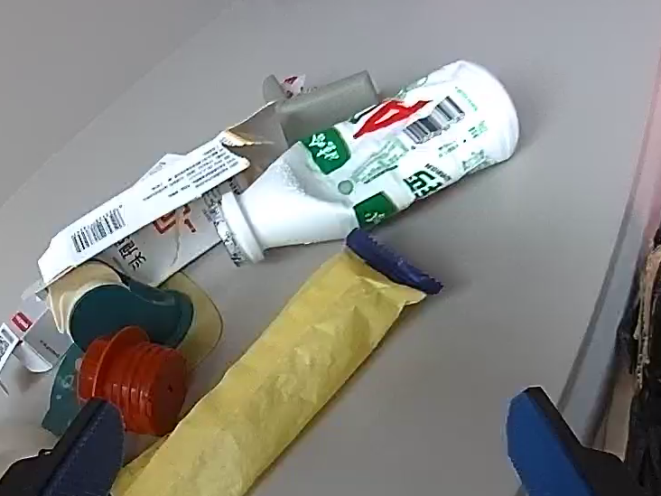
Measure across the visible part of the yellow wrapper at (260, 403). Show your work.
True span ≈ 3.2 cm
Edge pixels: (228, 371), (295, 437)
Span in the image = √((295 − 228)² + (437 − 371)²) = 94 px
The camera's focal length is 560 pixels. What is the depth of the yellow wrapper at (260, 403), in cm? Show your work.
Depth = focal length × true span ÷ span in the image = 560 × 3.2 ÷ 94 = 19.1 cm
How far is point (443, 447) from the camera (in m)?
0.166
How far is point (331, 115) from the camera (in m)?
0.297
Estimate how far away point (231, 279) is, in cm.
26.4
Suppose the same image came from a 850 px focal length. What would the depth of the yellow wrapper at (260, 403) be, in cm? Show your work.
Depth = focal length × true span ÷ span in the image = 850 × 3.2 ÷ 94 = 28.9 cm
